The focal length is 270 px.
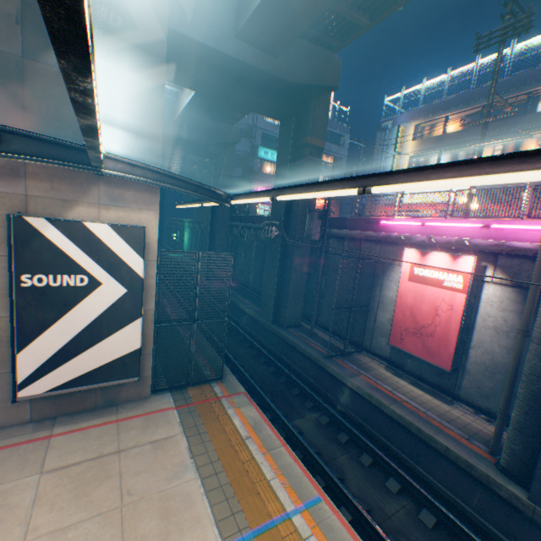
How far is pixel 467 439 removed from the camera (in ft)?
28.0

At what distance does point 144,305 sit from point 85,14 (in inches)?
312

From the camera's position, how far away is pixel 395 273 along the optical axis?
12.8 meters

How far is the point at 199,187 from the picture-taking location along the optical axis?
7016 millimetres

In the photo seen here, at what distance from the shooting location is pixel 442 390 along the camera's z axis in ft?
35.8

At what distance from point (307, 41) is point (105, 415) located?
1852cm

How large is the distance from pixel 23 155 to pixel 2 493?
266 inches

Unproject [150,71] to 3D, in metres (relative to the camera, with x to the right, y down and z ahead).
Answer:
(-3.25, -5.38, 7.30)

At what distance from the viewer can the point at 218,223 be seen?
2753 centimetres

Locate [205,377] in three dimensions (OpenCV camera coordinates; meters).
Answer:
(-2.38, 3.93, 9.95)

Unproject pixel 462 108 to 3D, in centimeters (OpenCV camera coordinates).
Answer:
(1608, -1354, 2262)

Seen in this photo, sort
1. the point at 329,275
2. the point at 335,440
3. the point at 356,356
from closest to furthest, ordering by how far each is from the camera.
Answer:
the point at 335,440
the point at 356,356
the point at 329,275

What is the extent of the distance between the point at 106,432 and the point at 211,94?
15080 millimetres

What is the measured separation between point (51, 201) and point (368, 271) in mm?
13004

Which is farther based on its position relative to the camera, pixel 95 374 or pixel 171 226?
pixel 171 226

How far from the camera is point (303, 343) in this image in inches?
577

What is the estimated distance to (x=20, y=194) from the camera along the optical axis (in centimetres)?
645

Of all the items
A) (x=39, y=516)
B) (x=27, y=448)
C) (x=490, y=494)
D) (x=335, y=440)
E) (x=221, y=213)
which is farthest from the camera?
(x=221, y=213)

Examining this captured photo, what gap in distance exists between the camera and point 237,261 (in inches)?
1122

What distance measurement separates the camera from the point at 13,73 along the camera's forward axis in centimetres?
604

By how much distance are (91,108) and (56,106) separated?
5.79m

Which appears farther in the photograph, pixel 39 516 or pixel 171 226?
pixel 171 226
